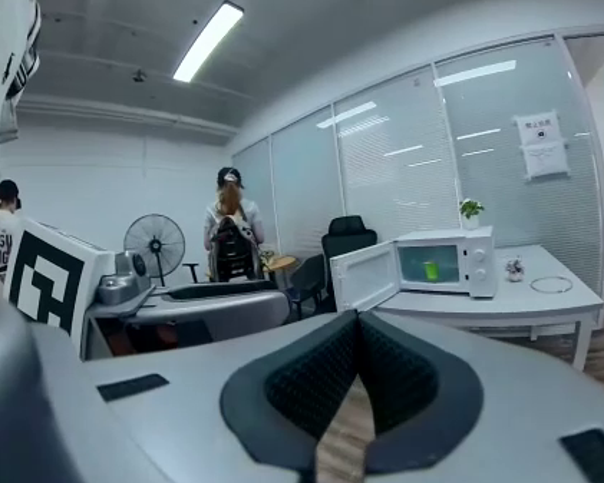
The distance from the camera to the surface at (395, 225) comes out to 1.85 m.
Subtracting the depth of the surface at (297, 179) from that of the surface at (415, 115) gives -1.14 m.
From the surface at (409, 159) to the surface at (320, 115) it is 1.22 m.
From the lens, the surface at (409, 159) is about 1.64 m away.
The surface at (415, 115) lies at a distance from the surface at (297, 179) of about 1.58 m.
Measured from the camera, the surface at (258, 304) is 0.16 m away.
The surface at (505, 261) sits 0.97 m from the camera.
